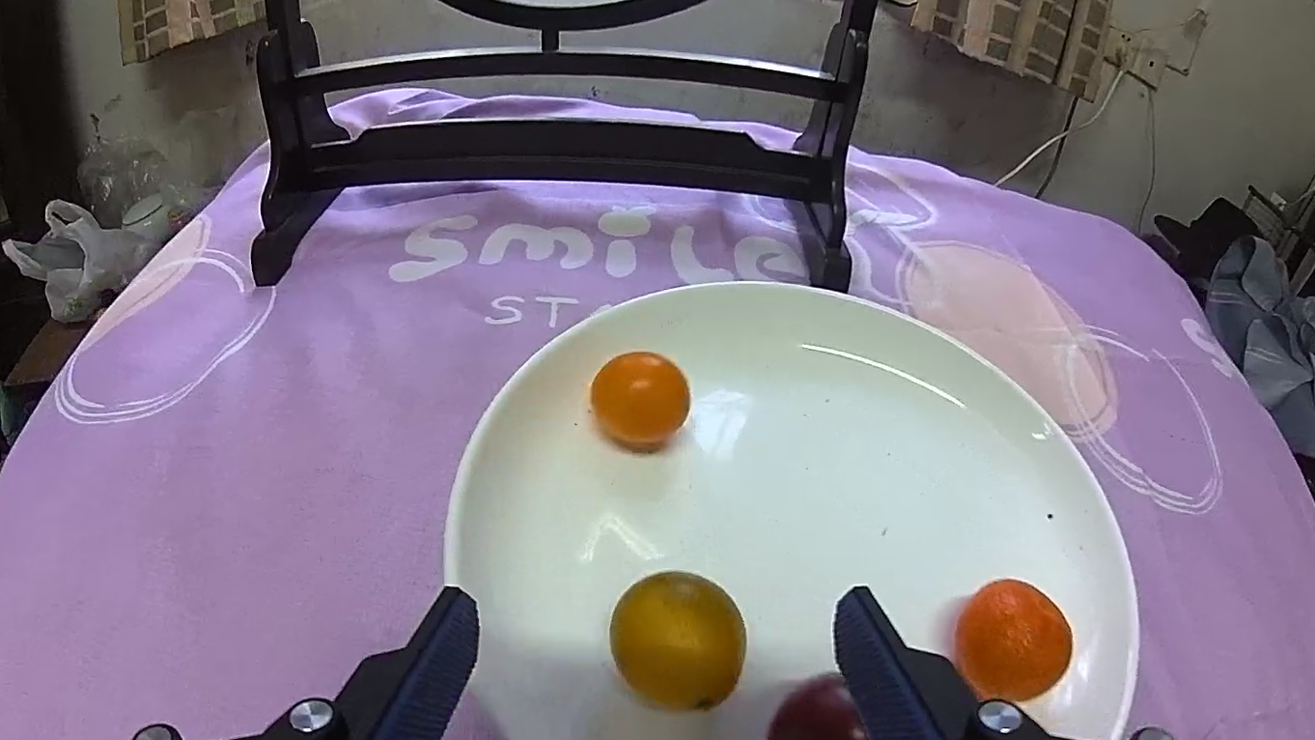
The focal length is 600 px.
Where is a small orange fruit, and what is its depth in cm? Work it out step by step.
Position in the image: (640, 399)
Endpoints: (608, 440), (669, 360)
Size in pixels = sqrt((669 - 608)^2 + (440 - 360)^2) = 101 px
True size: about 3.7 cm
Depth = focal length * true size / size in pixels = 600 * 3.7 / 101 = 22.0 cm
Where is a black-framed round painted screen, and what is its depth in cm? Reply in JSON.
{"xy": [557, 128], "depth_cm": 31.7}
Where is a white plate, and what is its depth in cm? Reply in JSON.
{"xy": [856, 410], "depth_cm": 25.2}
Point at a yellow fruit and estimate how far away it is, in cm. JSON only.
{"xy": [679, 640], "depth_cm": 15.0}
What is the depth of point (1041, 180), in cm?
85.4
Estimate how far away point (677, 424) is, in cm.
21.7
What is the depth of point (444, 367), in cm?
24.9
